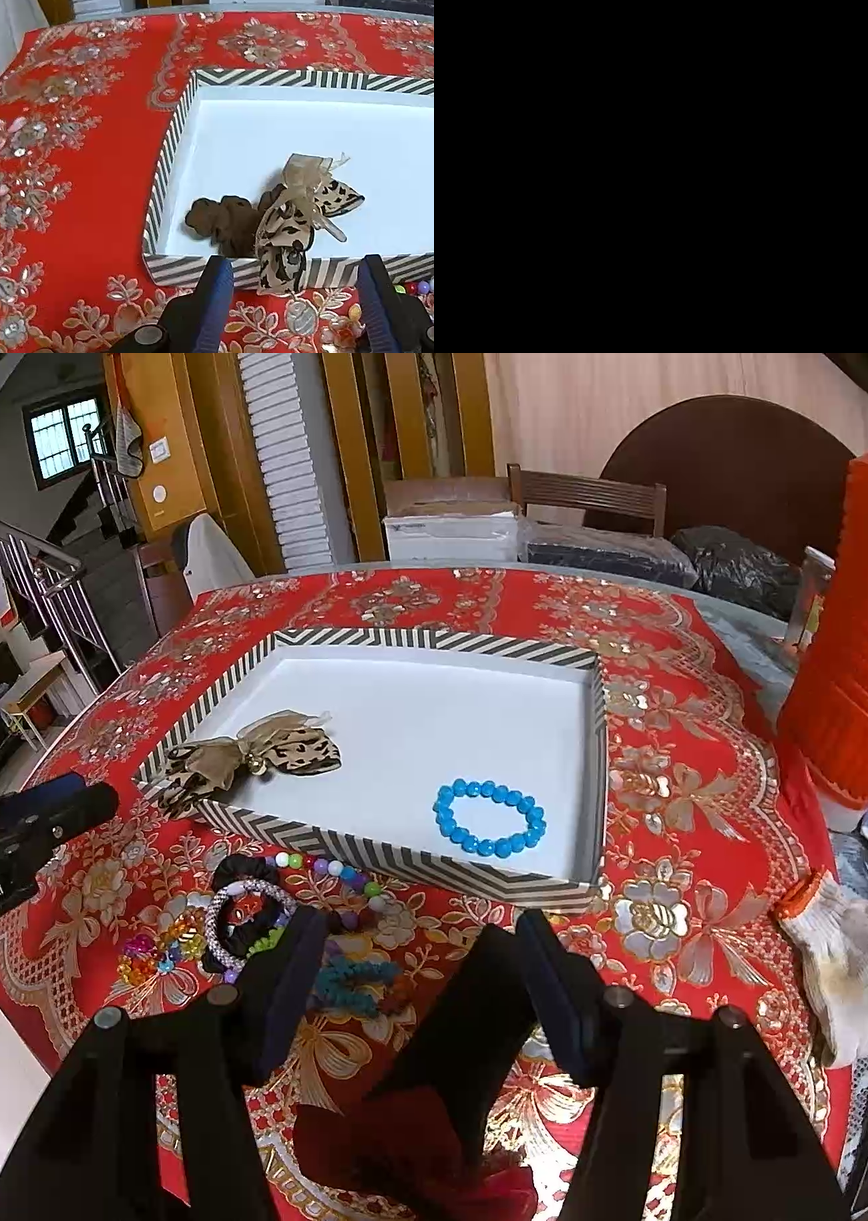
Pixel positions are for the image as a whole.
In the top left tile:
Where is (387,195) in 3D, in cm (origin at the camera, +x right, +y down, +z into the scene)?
(13.5, 1.6, 27.2)

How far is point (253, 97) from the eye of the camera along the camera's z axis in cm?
37.7

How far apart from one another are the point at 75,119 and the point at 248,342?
30.7 centimetres

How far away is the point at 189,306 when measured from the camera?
3.68 inches

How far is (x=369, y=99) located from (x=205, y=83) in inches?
6.88

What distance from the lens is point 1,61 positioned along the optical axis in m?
1.000

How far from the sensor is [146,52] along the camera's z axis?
0.507m

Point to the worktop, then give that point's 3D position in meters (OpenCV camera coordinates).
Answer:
(15,200), at (-0.189, 0.022, 0.305)

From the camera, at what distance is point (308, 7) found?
61.1 cm

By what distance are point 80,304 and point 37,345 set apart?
0.044m

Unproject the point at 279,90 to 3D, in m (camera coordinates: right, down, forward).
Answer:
(0.063, -0.089, 0.371)

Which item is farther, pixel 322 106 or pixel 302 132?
pixel 322 106

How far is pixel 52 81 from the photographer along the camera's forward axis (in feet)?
1.545

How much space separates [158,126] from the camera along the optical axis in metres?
0.368

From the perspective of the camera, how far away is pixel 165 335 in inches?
3.16

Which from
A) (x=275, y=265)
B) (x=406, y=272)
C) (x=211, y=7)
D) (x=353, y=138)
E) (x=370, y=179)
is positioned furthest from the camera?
(x=211, y=7)

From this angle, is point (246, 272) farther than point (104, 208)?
No

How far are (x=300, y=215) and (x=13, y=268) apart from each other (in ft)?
0.724
